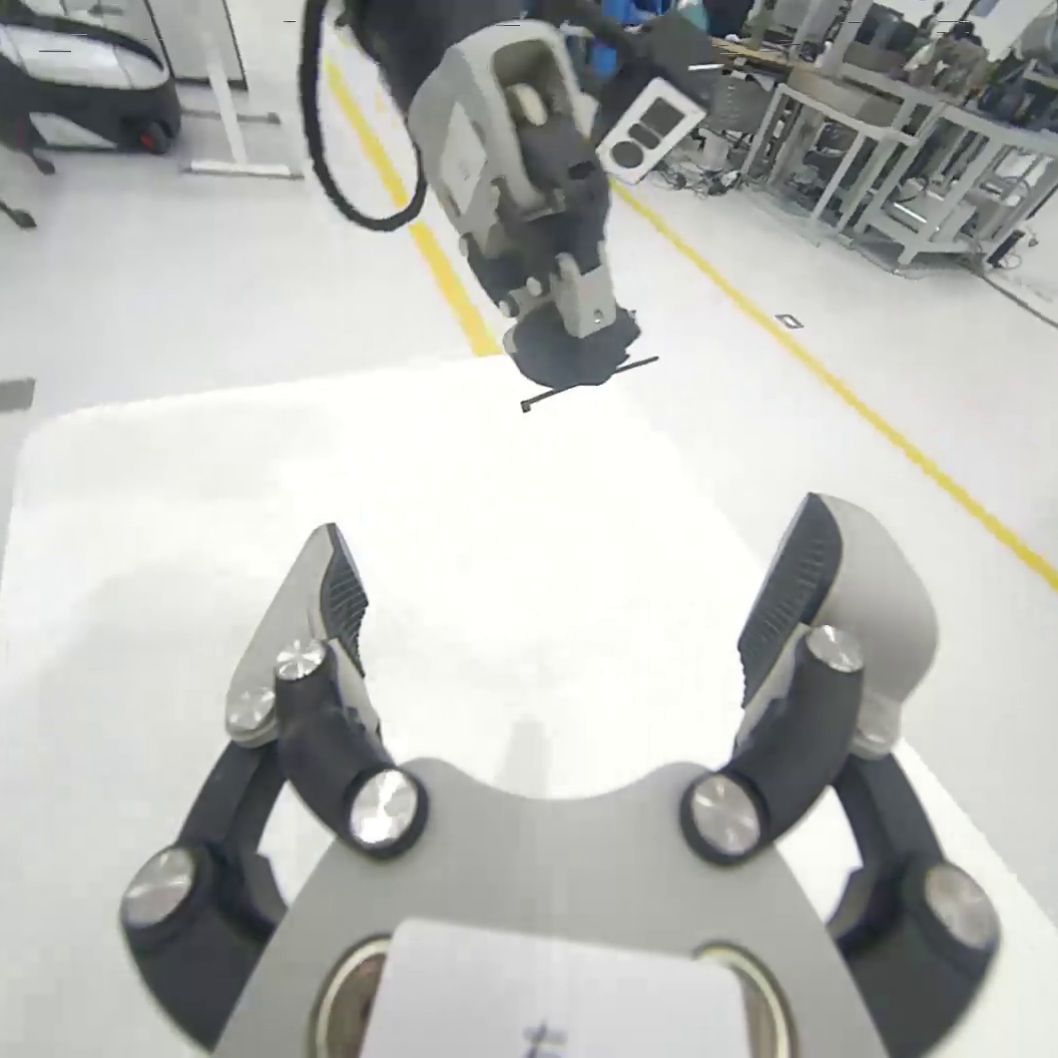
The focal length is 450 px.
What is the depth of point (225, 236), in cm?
179.0
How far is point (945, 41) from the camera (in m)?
2.685
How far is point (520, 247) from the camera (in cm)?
18.0
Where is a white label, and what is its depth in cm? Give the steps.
Location: (460, 990)
Edge pixels: (380, 988), (739, 988)
Apparent size = 739 − 380 = 359 px
Actual size ≈ 3.7 cm
Distance = focal length × actual size / apparent size = 450 × 3.7 / 359 = 4.6 cm
